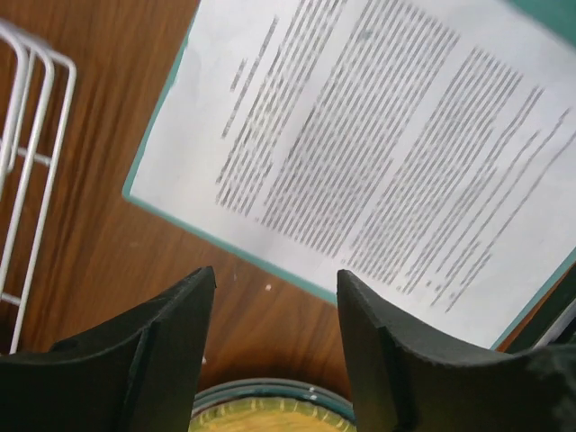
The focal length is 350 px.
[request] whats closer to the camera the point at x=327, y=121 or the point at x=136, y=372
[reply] point at x=136, y=372
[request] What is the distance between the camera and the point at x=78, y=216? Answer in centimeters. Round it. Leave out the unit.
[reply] 25
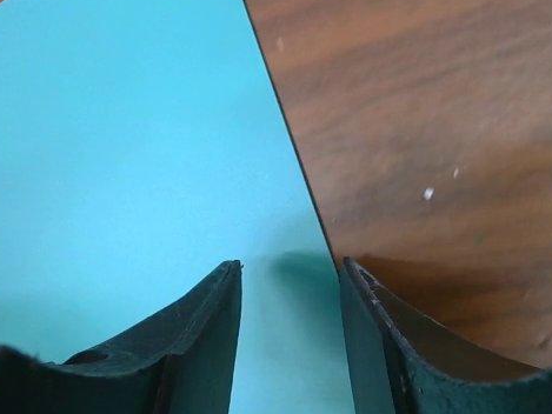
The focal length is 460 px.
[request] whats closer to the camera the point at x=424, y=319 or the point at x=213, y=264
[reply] point at x=424, y=319
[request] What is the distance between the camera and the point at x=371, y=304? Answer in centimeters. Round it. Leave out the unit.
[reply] 10
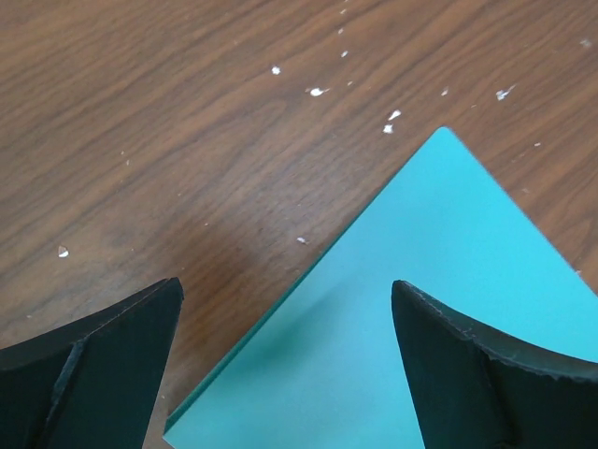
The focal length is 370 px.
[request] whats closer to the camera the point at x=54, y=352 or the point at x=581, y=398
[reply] point at x=581, y=398
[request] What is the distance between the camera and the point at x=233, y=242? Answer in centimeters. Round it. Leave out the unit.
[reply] 20
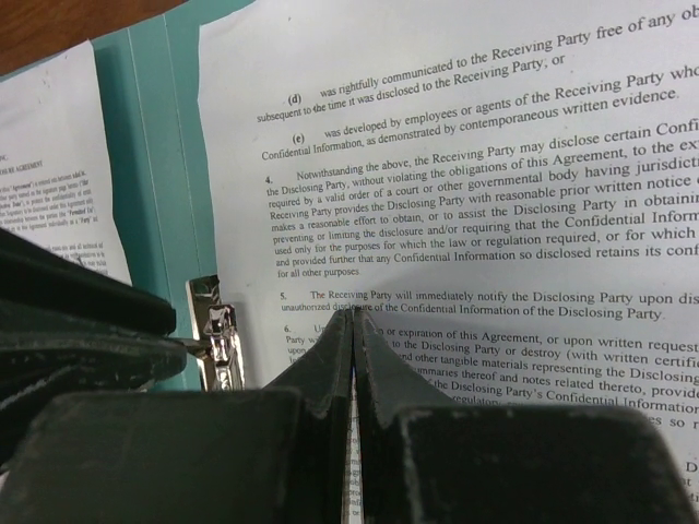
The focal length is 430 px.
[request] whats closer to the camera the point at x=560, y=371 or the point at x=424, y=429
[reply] point at x=424, y=429
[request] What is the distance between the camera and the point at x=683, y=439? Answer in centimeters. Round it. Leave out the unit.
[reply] 11
